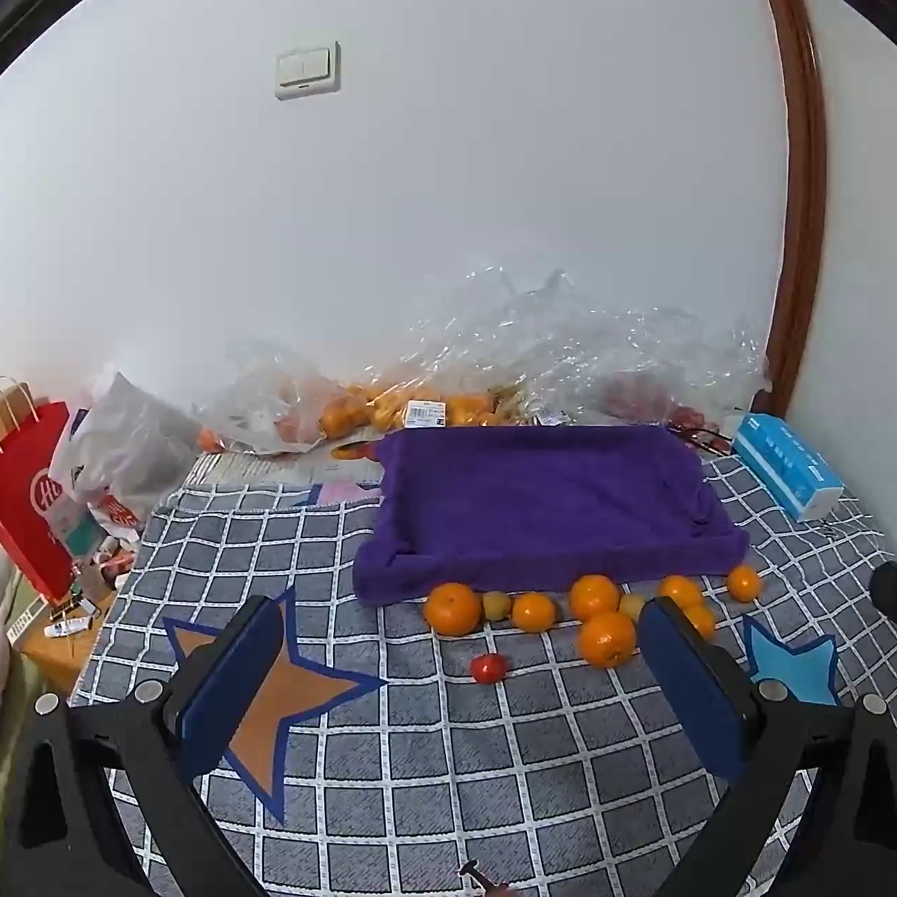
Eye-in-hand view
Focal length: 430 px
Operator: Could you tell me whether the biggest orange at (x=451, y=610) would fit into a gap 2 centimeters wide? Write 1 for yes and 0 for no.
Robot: 0
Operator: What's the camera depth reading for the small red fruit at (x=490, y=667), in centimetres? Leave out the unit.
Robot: 26.9
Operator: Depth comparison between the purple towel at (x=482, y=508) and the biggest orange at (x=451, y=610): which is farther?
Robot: purple towel
